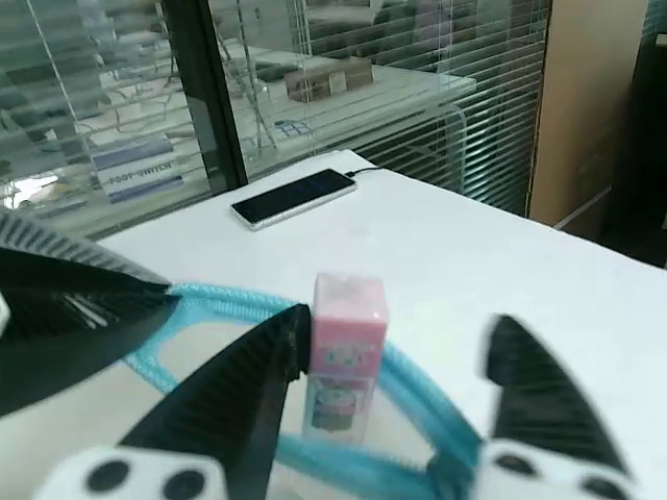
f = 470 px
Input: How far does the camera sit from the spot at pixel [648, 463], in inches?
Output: Looks like 11.8 in.
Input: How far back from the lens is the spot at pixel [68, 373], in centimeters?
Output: Maybe 13.6 cm.
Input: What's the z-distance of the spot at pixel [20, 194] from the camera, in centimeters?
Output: About 60.7 cm.
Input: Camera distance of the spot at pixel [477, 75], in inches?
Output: The camera is 37.1 in from the spot at pixel [477, 75].
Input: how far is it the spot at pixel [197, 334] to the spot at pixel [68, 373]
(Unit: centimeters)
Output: 31.2 cm or so.
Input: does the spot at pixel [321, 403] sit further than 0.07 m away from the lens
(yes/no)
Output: yes
